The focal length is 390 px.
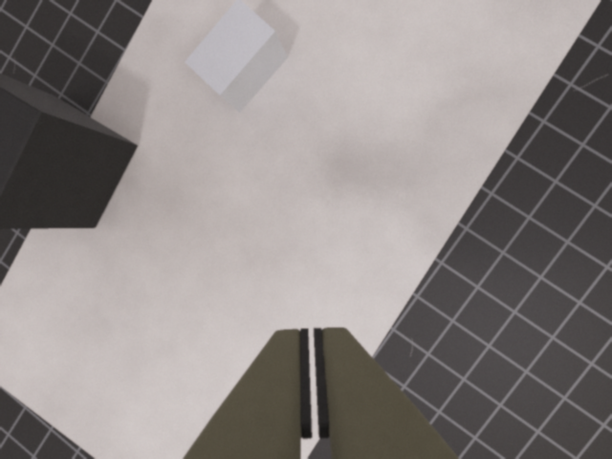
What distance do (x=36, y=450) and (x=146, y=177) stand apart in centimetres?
19.3

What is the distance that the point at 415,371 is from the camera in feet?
0.719

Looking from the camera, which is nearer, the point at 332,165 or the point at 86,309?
the point at 332,165

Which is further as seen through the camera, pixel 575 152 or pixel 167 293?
pixel 167 293

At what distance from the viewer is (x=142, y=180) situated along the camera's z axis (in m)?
0.241

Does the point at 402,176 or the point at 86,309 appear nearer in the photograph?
the point at 402,176

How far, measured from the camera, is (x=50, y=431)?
255 millimetres

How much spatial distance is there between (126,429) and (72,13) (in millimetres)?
264

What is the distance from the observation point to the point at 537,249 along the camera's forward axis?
20.9 cm

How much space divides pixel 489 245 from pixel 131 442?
0.243 metres

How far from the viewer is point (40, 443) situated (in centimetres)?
25.6

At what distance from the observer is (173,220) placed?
238 mm

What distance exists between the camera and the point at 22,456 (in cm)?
25.8

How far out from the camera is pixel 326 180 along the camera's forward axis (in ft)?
0.733

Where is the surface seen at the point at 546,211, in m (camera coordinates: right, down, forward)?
(0.127, -0.009, 0.208)

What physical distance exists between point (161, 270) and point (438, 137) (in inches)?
7.04

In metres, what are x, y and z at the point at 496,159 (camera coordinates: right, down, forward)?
(0.102, -0.037, 0.209)

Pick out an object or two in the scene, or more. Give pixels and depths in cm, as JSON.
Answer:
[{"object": "block", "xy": [238, 55], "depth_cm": 19.8}, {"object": "box", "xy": [54, 162], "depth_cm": 18.9}]
